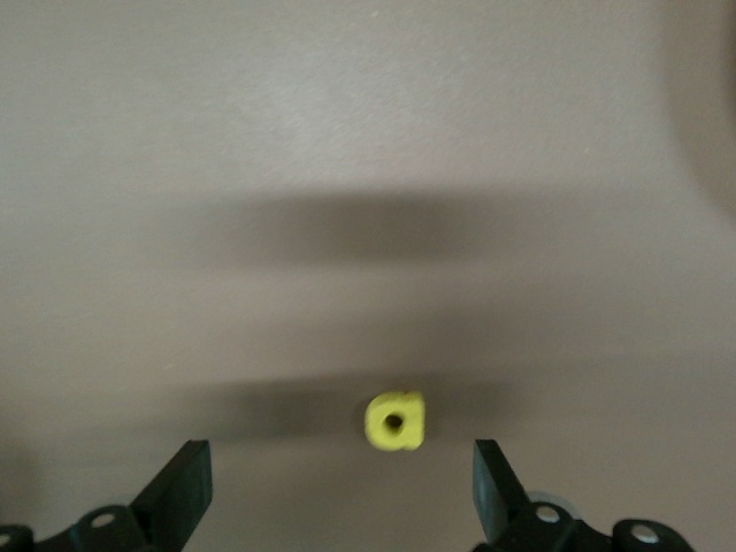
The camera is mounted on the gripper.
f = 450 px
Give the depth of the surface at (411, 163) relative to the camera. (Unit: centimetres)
18.2 centimetres.
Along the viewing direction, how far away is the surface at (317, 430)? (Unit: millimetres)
209 millimetres.
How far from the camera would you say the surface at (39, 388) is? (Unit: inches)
7.9 inches.
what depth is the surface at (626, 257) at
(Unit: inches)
7.6 inches.
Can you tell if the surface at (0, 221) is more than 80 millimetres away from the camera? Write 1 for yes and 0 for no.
1
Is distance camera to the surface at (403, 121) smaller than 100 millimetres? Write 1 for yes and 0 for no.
0
